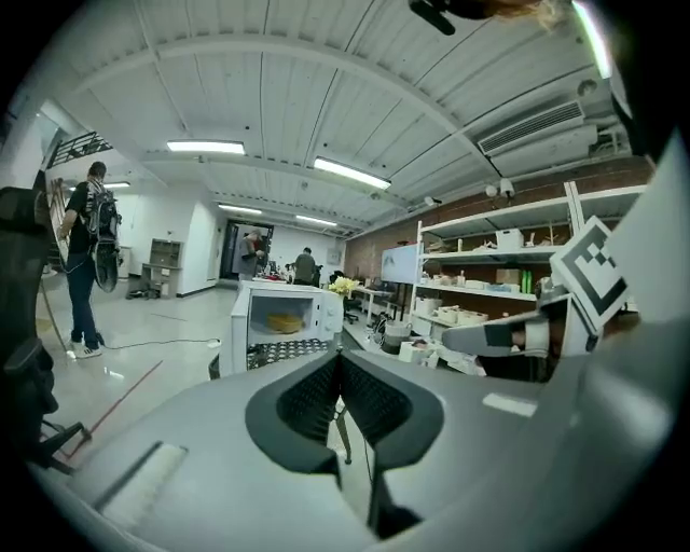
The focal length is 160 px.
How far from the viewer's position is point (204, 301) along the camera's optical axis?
3145 millimetres

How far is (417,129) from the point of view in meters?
1.534

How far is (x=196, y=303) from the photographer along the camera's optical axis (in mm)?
2882

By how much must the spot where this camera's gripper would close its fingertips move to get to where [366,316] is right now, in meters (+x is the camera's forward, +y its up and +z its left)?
(4.012, -1.055, -0.646)

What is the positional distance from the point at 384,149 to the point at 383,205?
195.1 cm

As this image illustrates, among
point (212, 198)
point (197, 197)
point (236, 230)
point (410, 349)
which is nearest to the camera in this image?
point (410, 349)

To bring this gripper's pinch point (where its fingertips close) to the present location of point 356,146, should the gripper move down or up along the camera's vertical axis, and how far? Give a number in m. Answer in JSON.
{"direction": "up", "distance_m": 1.949}

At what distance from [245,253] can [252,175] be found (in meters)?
1.840

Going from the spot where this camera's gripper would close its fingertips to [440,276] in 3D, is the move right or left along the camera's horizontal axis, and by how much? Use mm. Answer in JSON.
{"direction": "right", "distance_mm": 1400}

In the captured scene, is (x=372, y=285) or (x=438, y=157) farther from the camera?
(x=372, y=285)

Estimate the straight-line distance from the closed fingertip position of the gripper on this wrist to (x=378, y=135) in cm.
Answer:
258.7

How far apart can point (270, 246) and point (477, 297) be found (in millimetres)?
5520

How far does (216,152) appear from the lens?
80.51 inches

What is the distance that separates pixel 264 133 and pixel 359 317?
4.144m

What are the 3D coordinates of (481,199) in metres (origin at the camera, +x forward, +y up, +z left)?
(2.022, 1.207, -2.286)

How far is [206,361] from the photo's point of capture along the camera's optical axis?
1.252m

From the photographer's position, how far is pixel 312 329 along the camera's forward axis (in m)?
0.760

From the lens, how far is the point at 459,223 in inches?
71.18

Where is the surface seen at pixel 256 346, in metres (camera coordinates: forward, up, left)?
(0.626, -0.317, 0.368)

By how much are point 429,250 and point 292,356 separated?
2399 mm

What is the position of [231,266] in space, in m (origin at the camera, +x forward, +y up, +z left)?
(5.166, 0.254, 3.909)

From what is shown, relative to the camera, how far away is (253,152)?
2.194 metres

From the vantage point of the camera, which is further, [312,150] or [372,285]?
[372,285]

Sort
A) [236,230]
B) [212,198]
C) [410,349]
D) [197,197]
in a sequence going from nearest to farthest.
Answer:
[410,349] < [197,197] < [212,198] < [236,230]

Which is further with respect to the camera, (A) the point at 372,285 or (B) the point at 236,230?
(B) the point at 236,230

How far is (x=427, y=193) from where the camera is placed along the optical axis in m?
2.957

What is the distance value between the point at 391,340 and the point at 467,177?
9.667 ft
